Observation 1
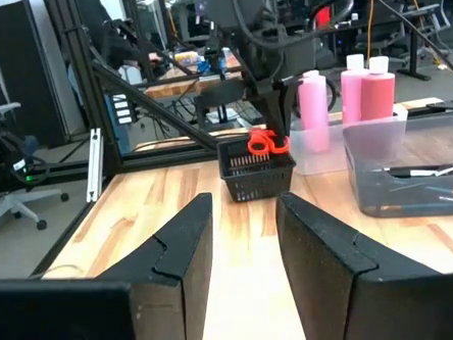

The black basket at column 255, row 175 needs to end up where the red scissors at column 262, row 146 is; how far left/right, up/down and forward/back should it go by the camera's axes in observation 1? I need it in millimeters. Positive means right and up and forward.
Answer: (+12, +43, +10)
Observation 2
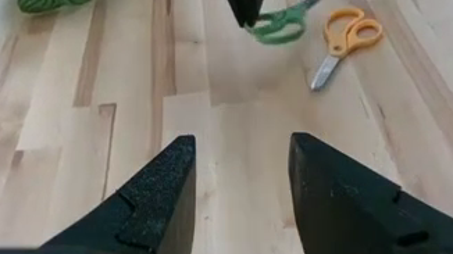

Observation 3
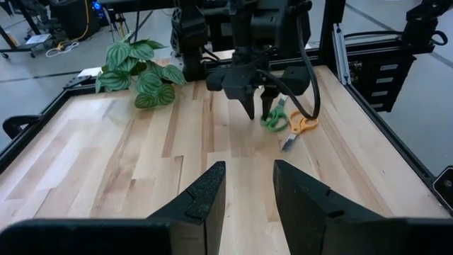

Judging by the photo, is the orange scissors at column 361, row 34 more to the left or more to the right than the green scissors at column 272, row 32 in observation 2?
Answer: right
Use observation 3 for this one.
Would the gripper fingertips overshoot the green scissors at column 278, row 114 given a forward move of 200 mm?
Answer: no
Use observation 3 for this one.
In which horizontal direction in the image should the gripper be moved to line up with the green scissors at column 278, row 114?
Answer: right
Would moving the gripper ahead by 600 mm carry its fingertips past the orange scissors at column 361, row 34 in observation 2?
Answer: yes
